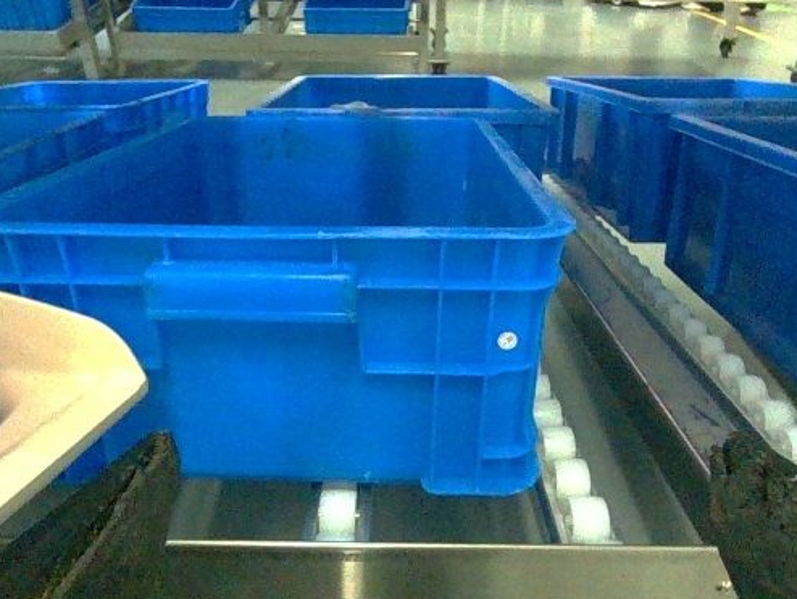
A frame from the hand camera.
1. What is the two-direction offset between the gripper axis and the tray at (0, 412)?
left: 20.3 centimetres and down: 13.5 centimetres
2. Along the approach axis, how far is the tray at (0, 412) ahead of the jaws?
17.3 centimetres
